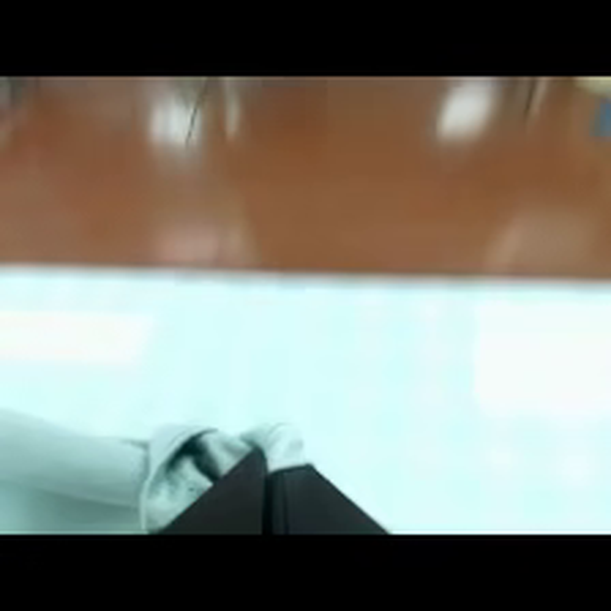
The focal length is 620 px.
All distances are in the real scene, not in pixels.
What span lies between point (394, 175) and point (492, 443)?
0.329 meters

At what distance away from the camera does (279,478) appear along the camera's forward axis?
0.166m

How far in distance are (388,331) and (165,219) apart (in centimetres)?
28.5

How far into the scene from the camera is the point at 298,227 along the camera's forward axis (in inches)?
26.65

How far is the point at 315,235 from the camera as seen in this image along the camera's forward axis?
670mm

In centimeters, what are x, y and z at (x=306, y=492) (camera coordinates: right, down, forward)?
(1.0, 3.8, 15.4)

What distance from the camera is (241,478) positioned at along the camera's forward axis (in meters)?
0.164

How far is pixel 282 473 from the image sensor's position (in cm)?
16.9

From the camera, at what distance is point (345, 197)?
0.690 metres

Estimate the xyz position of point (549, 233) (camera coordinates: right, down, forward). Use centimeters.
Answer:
(29.1, -10.9, 64.1)

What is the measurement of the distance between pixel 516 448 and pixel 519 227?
0.254m

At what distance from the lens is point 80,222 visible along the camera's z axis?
71.7 centimetres

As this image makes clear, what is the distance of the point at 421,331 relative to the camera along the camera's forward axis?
1.951 feet

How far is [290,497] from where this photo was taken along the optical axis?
0.504 feet

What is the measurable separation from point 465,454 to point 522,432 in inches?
2.09

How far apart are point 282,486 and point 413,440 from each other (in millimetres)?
383

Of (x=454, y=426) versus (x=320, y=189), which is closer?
(x=454, y=426)

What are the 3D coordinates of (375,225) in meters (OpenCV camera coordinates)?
(0.117, -0.123, 0.667)
